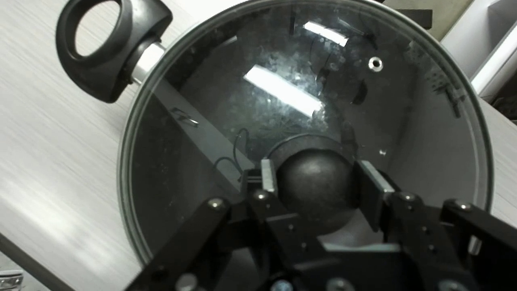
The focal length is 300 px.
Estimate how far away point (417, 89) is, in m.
0.208
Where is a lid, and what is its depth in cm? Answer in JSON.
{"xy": [325, 68], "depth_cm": 20.7}
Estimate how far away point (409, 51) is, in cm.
20.6
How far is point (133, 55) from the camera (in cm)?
21.4
